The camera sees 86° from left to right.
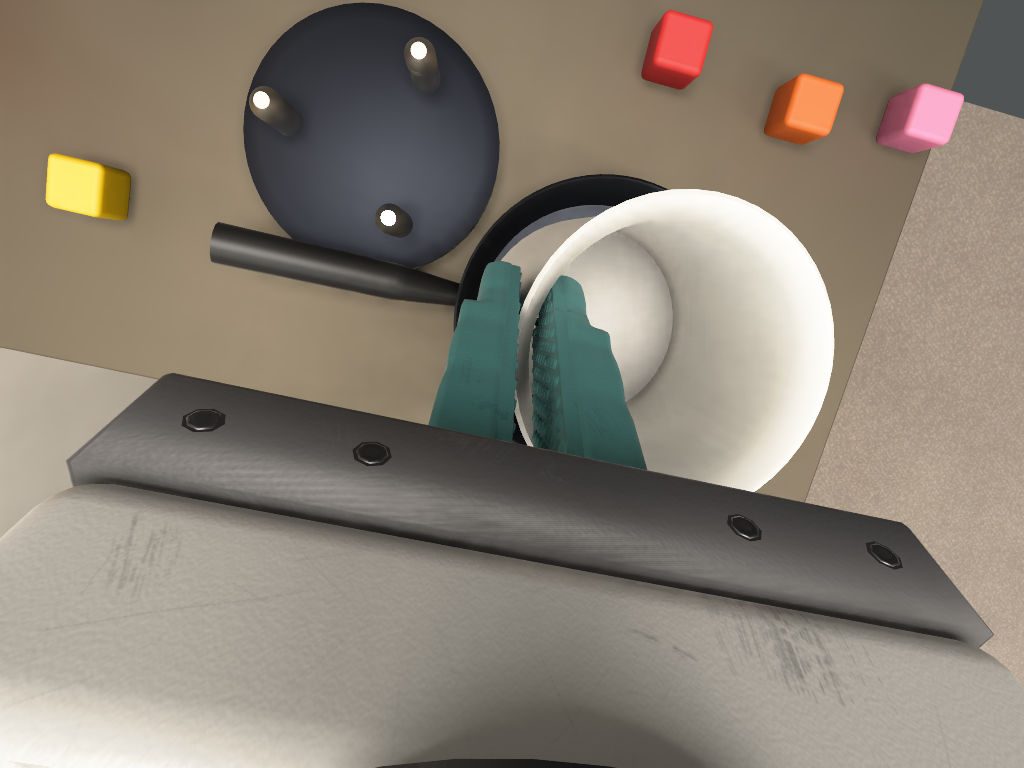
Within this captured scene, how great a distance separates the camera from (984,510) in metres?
1.326

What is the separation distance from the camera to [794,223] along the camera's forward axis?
1.192 ft

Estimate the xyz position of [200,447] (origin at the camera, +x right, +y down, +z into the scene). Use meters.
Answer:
(-0.036, 0.007, 0.063)

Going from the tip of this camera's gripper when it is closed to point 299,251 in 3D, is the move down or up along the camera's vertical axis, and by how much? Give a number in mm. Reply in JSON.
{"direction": "up", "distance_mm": 44}

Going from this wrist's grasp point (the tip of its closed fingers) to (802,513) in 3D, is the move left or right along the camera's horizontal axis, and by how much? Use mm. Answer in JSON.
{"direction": "right", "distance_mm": 37}

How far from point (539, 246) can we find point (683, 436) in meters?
0.093

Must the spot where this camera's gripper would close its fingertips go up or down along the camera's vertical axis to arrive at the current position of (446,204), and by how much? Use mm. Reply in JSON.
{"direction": "up", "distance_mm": 81}

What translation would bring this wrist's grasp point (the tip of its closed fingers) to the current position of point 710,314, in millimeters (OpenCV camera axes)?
(79, -2, 47)

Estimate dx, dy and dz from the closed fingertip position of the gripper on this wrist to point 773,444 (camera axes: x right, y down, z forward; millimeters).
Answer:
(79, 47, -8)

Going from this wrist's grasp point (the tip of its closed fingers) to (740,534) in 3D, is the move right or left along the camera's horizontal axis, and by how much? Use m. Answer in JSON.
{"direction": "right", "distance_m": 0.025}

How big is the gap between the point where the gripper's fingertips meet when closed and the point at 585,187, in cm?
17.2

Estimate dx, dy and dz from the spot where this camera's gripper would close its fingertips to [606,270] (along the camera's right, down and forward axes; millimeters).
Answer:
(41, -28, 80)

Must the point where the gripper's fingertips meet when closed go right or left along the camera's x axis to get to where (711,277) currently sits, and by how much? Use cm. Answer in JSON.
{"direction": "right", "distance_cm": 7.4}

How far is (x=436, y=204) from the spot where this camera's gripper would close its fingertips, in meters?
0.174

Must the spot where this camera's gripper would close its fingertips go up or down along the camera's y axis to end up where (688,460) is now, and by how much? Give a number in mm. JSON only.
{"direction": "down", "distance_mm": 55}

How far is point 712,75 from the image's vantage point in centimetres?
34.2

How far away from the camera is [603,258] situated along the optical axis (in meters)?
0.262

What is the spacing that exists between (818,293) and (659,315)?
112 millimetres

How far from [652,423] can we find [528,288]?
0.327 ft

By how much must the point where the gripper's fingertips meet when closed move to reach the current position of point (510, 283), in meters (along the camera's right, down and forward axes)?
(-0.005, -0.002, -0.022)
